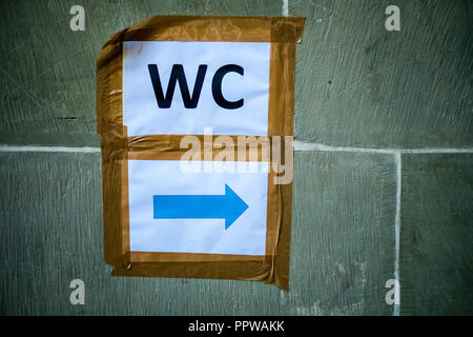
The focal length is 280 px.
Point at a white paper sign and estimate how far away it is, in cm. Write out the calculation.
Location: (205, 98)
Opposite edges: (123, 87), (268, 87)
Apparent span = 268 - 123 = 145 px
Real span ≈ 27.7 cm
Depth = focal length × real span / apparent span = 280 × 27.7 / 145 = 53.5 cm
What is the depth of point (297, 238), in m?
0.551
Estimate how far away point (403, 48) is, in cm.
52.5
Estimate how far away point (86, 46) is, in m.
0.531
